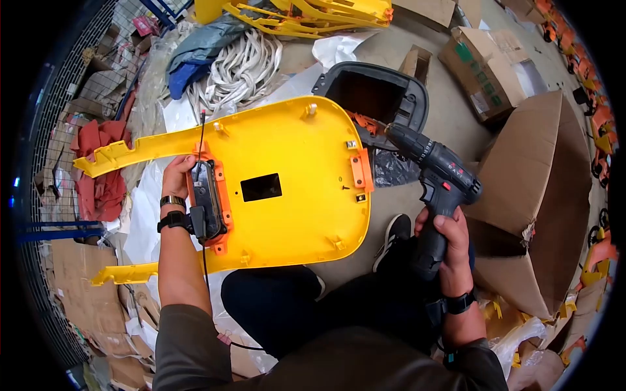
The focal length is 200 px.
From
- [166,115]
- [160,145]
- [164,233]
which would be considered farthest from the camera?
[166,115]

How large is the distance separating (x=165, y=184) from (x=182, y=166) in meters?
0.058

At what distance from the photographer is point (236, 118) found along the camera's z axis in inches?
13.49

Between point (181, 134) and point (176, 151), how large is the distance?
0.221 feet

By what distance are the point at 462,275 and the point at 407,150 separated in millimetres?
221

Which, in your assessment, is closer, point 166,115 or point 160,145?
point 160,145

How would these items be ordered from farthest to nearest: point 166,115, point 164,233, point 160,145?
1. point 166,115
2. point 160,145
3. point 164,233

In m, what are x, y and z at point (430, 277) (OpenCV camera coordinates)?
(0.172, 0.120, 0.256)

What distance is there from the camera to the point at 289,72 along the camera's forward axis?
0.835 metres

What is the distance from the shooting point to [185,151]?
0.400m

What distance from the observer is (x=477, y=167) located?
0.516 metres

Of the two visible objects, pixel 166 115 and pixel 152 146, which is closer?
pixel 152 146

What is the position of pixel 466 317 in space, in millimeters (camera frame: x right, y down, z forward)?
(261, 208, 231)

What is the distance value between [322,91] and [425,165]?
368 millimetres

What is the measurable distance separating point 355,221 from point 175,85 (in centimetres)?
106.4

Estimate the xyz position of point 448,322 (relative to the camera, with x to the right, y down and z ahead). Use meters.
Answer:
(0.235, 0.222, 0.252)

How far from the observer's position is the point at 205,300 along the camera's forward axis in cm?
26.6

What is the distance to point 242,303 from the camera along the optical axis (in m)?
0.382

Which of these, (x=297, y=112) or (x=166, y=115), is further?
(x=166, y=115)

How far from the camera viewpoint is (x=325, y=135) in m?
0.353

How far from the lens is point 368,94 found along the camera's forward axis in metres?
0.659

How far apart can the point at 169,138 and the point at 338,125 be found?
366mm

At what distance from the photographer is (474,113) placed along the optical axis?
705 millimetres
